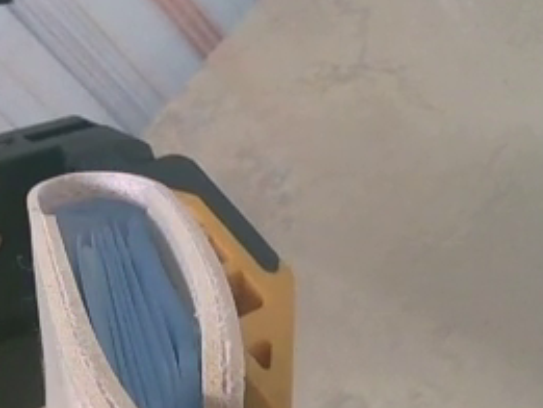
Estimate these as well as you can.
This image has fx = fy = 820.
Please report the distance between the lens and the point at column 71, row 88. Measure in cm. approx. 75.9 cm
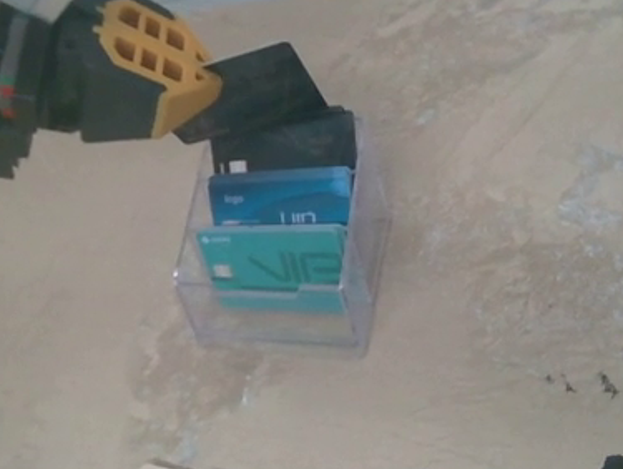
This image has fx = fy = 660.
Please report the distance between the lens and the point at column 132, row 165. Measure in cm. approx. 52.0 cm
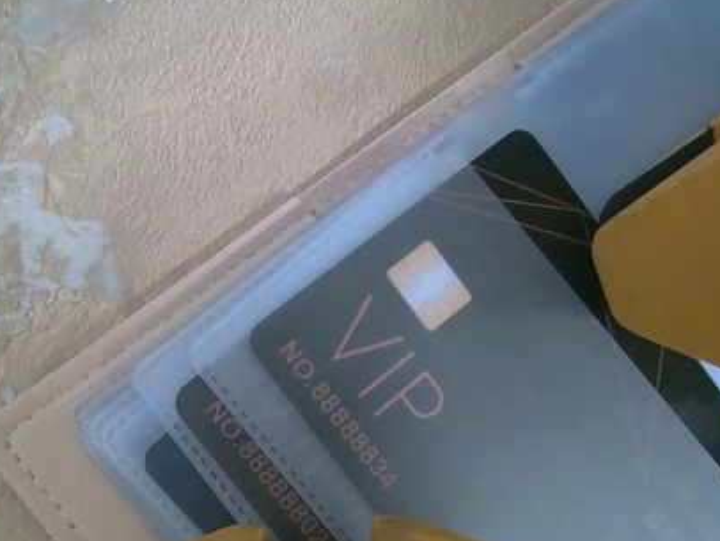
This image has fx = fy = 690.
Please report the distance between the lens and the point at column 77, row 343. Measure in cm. approx. 9.9 cm
